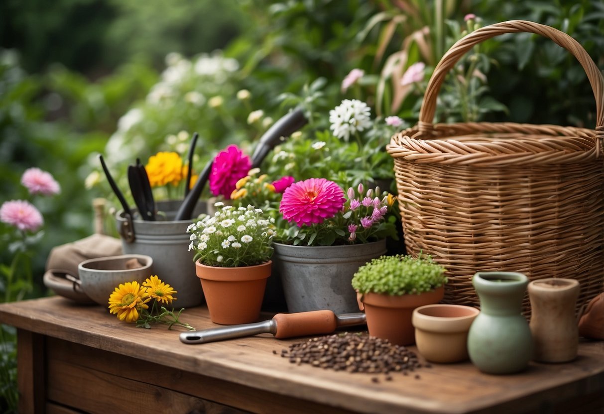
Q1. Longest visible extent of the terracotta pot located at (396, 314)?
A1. It's about 0.4 feet long.

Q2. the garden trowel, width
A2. 0.1 feet, roughly.

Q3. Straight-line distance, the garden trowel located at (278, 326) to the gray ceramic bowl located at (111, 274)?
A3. About 0.9 feet.

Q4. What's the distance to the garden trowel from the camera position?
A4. About 4.4 feet.

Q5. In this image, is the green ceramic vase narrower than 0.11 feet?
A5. No

